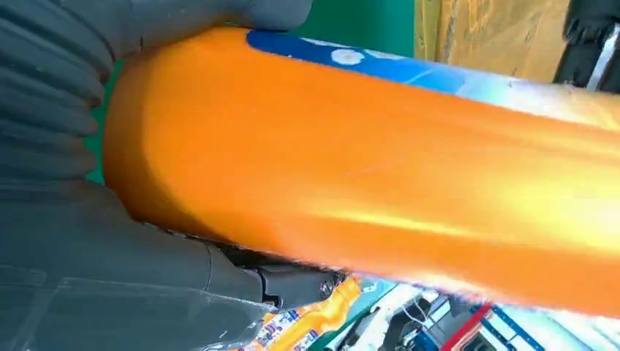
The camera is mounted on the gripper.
Let me know the depth of the spot at column 410, row 185. In cm, please.

About 8 cm

